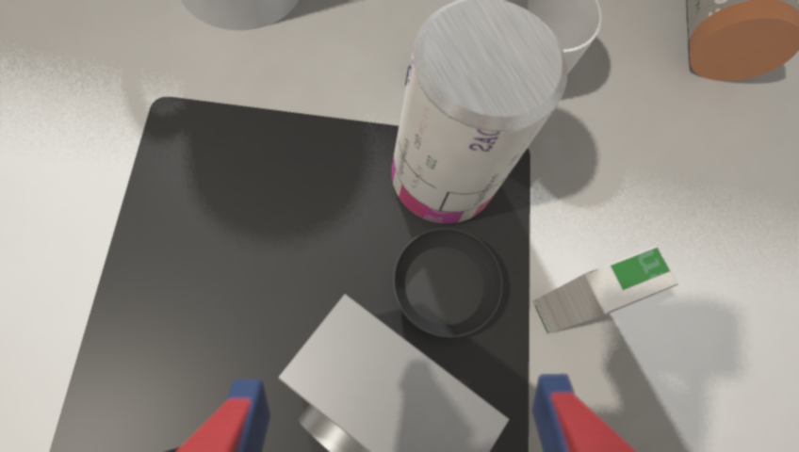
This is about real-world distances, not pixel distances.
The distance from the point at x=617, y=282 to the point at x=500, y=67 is 0.112 m.
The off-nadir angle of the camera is 19°.
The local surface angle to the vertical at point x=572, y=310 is 0°.
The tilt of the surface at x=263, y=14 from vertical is 1°.
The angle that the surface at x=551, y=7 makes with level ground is 87°.
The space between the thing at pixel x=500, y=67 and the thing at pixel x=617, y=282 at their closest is 0.061 m.
